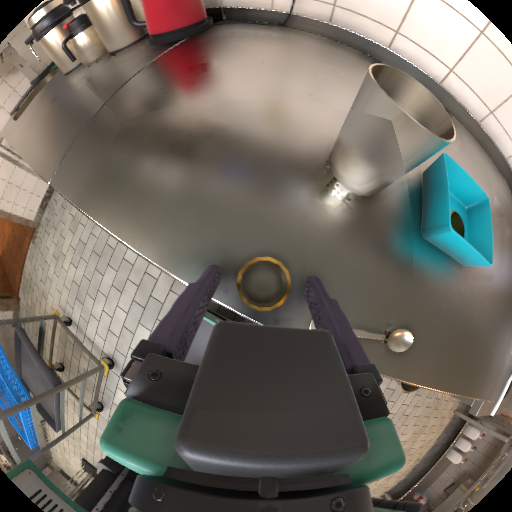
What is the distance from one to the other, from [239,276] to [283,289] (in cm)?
4.2

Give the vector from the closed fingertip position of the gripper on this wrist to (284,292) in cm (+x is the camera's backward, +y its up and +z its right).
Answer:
(0.4, -1.0, 1.8)

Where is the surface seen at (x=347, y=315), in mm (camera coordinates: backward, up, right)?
(-180, -59, 91)

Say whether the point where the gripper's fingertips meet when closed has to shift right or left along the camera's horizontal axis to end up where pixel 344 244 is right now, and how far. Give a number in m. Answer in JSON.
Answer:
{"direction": "right", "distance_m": 0.083}

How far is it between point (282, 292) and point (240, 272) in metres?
0.043

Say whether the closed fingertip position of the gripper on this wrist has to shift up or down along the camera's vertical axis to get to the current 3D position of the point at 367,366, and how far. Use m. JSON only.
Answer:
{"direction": "down", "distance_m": 0.028}

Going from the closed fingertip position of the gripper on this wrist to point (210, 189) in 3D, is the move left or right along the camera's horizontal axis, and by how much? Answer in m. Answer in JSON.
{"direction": "left", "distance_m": 0.053}

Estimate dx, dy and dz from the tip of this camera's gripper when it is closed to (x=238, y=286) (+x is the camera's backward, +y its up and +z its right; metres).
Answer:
(0.011, -0.004, -0.020)

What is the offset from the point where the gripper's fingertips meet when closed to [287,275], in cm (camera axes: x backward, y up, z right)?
(1.0, 0.4, 1.9)

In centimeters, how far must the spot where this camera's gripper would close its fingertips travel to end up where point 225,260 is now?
4.2

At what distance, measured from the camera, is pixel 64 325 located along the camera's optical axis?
88.9cm

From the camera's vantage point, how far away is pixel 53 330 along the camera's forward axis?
0.871 metres

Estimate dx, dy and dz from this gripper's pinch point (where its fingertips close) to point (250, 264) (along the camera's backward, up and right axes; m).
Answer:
(0.009, 0.013, -0.010)

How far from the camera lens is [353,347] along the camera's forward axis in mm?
82

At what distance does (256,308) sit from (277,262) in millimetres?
40

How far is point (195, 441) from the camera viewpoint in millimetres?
19

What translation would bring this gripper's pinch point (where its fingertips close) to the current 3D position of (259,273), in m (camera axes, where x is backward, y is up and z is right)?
(-0.017, 0.004, -0.003)

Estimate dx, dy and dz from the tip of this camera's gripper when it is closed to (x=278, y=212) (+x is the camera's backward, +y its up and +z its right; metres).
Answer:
(-0.024, 0.062, 0.016)

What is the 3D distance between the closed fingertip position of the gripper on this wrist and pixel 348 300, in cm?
9.0

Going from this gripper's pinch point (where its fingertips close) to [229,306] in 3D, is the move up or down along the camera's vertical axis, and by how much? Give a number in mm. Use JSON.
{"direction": "down", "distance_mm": 27}
